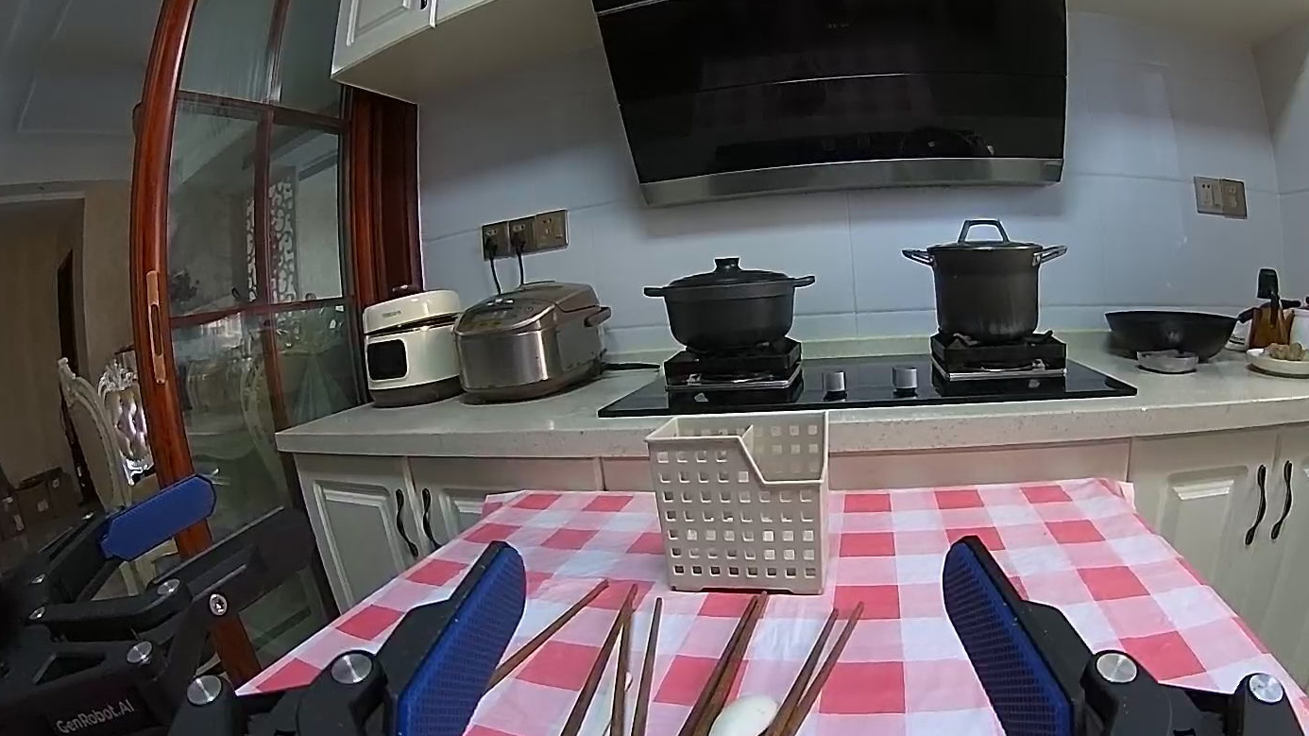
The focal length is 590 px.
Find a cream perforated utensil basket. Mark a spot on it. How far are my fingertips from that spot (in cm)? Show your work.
Where the fingertips would meet: at (739, 555), depth ≈ 12.9 cm
Cream perforated utensil basket: at (739, 487), depth ≈ 48.3 cm
Ahead = object depth − fingertip depth = 48.3 − 12.9 = 35.4 cm
Right of the fingertips ≈ 0.3 cm
Down from the fingertips ≈ 4.1 cm
Straight-line distance = √(ahead² + right² + down²) = √(35.4² + 0.3² + 4.1²) = 35.6 cm
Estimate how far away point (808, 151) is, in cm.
110.4
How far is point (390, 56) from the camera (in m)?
1.046
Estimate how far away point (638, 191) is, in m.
1.320
